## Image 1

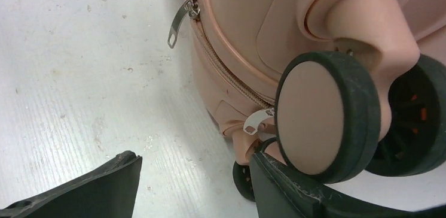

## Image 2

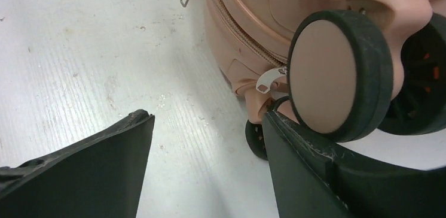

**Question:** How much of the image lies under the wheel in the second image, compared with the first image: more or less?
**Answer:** More

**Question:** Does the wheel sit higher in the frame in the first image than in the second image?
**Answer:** No

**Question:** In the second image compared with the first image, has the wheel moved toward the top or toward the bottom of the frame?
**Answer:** Toward the top

